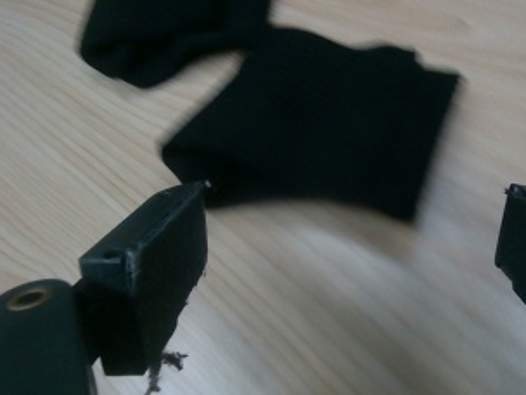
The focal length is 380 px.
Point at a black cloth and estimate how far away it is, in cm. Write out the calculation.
Pixel: (319, 129)
Opposite edges: (200, 114), (438, 131)
Apparent size = √((438 − 200)² + (131 − 114)²) = 239 px
Physical size ≈ 10.1 cm
Distance = focal length × physical size / apparent size = 380 × 10.1 / 239 = 16.1 cm
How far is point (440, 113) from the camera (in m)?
0.160
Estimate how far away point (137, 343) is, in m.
0.067
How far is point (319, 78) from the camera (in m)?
0.163
